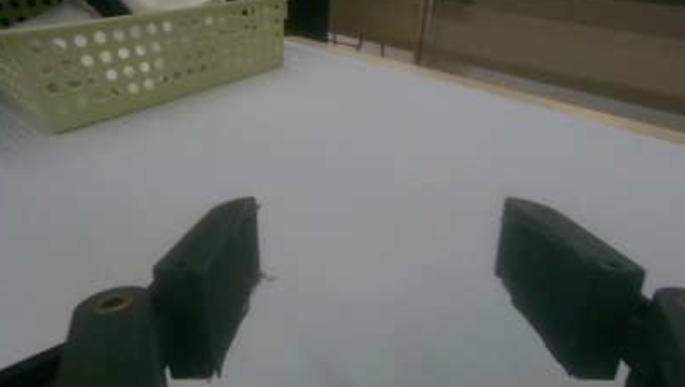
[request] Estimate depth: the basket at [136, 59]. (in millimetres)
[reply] 336 millimetres
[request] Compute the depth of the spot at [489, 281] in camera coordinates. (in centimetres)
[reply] 19.4 centimetres
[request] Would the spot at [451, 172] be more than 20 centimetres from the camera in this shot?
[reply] Yes
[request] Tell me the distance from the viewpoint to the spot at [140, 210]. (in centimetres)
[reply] 23.4 centimetres
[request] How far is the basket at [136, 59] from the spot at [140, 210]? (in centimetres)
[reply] 17.6 centimetres
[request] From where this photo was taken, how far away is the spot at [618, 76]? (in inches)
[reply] 53.1 inches
